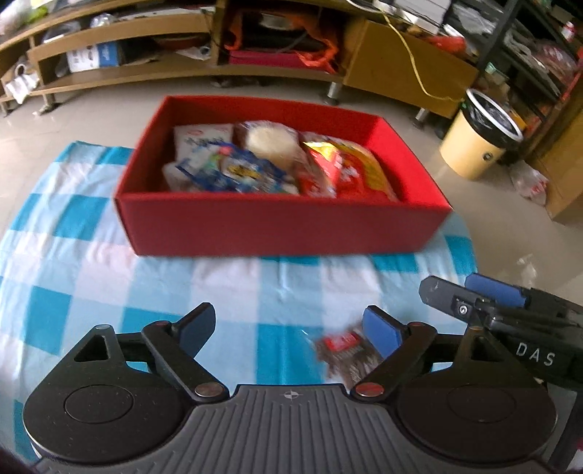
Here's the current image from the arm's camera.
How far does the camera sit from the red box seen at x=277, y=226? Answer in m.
0.209 m.
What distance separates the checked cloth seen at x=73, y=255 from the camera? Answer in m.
0.199 m.
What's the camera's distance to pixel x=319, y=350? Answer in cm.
19.4 cm.
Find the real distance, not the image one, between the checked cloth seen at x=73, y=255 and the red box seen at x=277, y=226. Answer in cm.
19.7 cm.
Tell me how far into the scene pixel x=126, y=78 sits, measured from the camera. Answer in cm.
62.0 cm.
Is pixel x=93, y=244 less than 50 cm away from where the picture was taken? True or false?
True.
